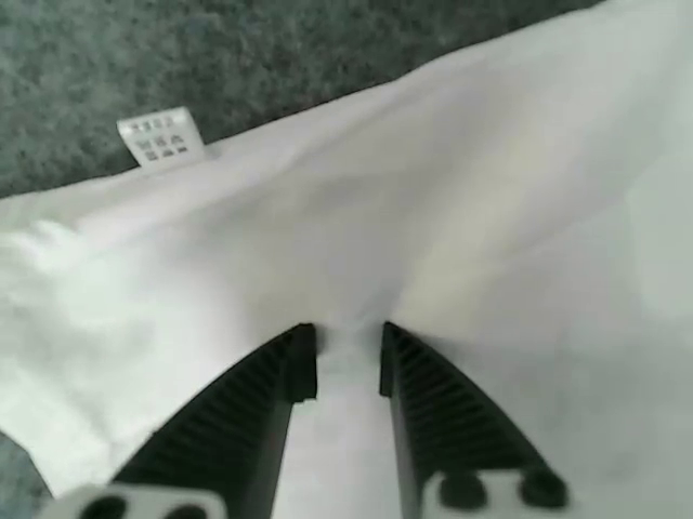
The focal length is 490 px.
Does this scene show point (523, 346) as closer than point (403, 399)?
No

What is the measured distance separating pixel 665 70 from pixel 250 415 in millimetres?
121

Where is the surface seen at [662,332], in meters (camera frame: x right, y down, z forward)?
(0.083, 0.019, 0.129)

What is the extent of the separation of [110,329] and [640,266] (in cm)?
13.9

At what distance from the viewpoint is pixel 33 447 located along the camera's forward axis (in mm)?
133

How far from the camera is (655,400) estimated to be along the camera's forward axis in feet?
0.433

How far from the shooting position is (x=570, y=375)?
13.2cm

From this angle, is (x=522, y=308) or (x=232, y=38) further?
(x=522, y=308)

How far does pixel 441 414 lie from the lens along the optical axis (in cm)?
9.5

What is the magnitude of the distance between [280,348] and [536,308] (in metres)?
0.067

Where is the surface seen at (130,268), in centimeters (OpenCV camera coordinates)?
(-5.5, 0.2, 12.5)

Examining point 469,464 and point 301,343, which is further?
point 301,343

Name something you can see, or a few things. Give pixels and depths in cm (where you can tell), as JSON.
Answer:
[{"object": "white shirt", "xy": [432, 195], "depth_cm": 12.2}, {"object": "sewn label", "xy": [160, 137]}]

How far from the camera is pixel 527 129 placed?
0.394 feet

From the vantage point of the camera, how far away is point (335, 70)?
107 mm

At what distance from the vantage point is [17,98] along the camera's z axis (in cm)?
11.0

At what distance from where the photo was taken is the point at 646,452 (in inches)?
5.33
